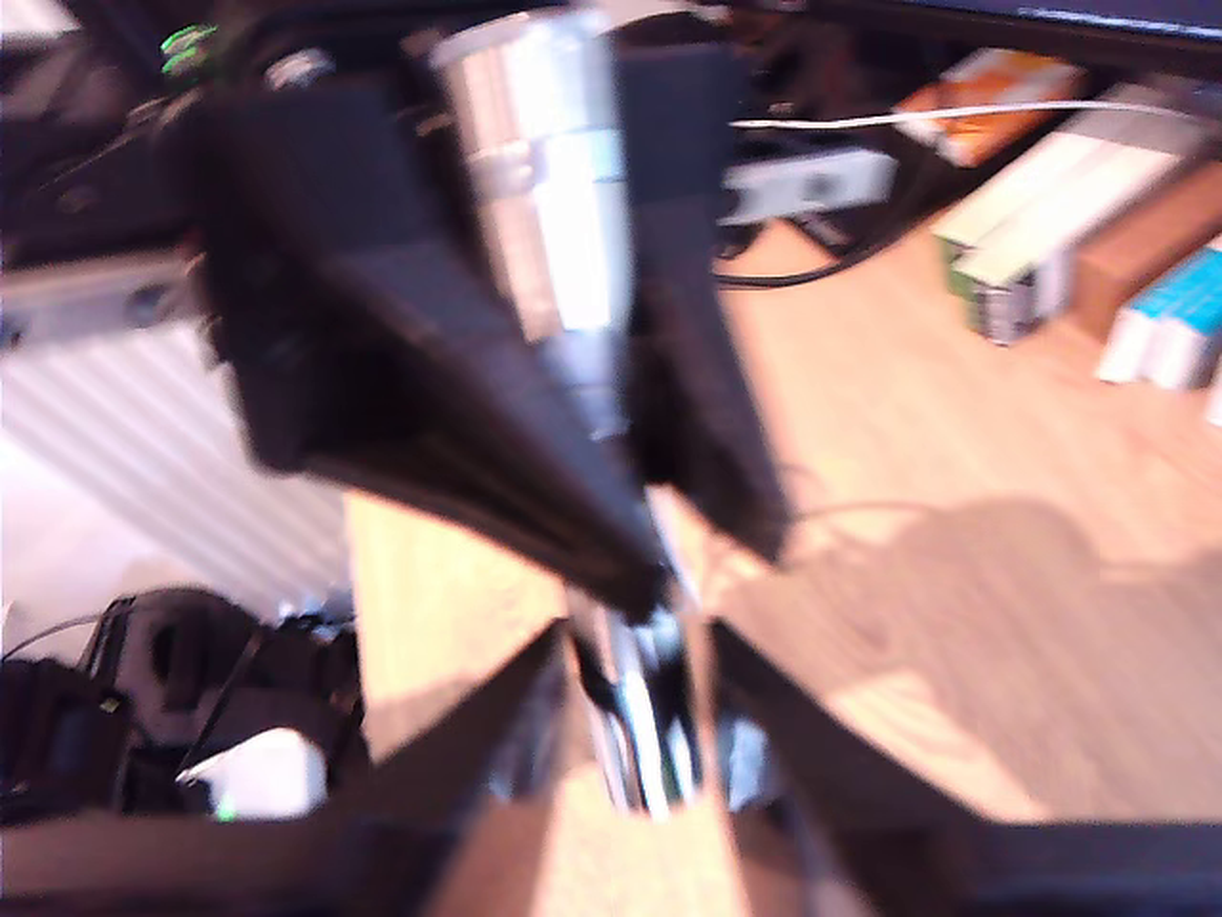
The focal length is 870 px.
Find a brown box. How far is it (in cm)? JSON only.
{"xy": [1177, 218], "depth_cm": 45.1}
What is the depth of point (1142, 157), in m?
0.488
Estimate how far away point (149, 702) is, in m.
1.193
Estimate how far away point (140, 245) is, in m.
0.134
